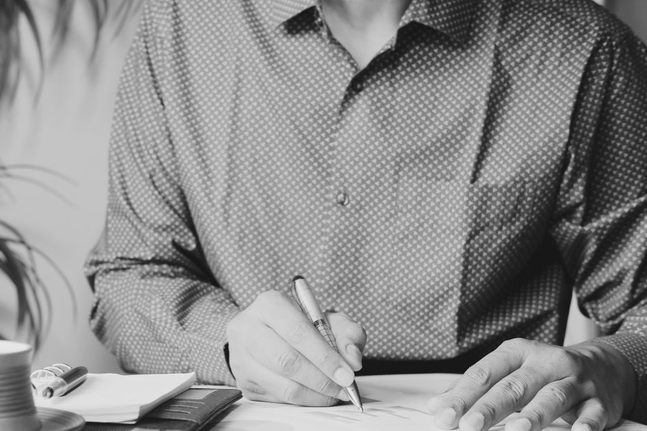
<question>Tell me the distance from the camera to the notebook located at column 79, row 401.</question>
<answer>0.941 meters</answer>
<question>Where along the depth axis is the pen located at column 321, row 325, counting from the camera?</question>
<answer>1.040 meters</answer>
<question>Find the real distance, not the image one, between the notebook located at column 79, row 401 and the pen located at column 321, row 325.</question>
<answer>0.212 meters</answer>
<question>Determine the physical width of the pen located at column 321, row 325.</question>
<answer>0.011 meters</answer>
